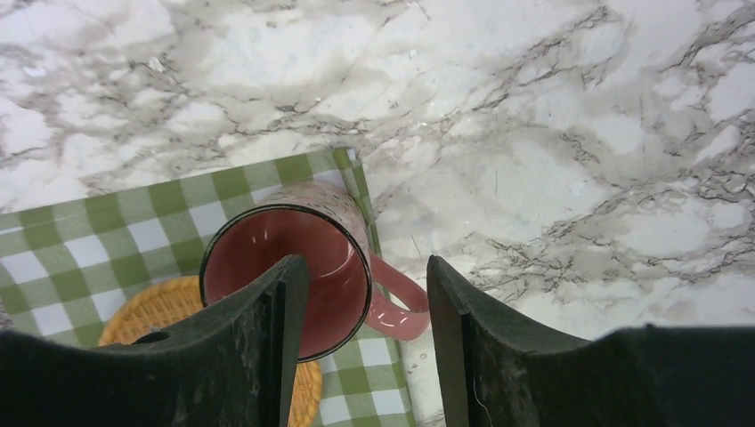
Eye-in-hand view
What left-right shift would put the TCP in line with the pink mug in centimeters? Answer: Left by 5.2cm.
How far to go forward till I'm level with the pink mug in centimeters? Answer: 9.7cm.
